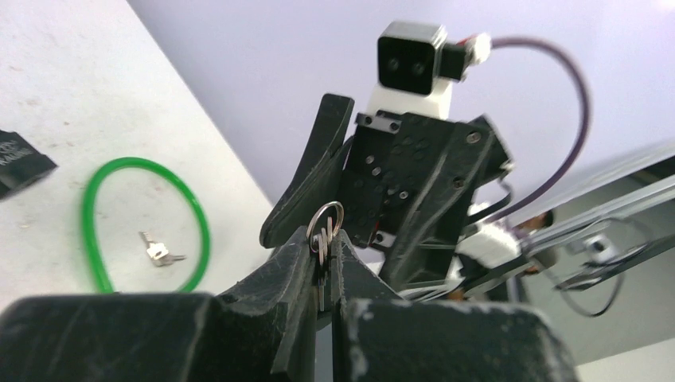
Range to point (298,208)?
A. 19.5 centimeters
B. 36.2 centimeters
A
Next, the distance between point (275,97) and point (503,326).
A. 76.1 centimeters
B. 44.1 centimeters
A
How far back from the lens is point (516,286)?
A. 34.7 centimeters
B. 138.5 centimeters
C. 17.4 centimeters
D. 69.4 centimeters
D
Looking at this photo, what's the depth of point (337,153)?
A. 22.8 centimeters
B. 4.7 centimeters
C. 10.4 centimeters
A
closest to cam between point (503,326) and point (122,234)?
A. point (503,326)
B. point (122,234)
A
